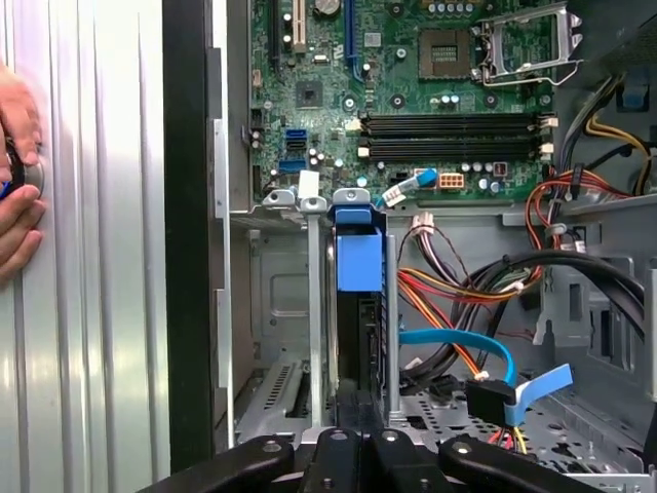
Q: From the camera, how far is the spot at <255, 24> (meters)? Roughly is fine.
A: 0.33
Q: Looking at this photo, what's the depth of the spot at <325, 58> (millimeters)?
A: 329
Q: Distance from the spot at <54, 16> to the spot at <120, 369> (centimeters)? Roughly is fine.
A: 32
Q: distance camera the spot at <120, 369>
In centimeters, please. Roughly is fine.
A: 36
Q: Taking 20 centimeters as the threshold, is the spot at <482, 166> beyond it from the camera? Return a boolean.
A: true
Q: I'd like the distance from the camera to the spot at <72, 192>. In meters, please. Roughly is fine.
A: 0.36
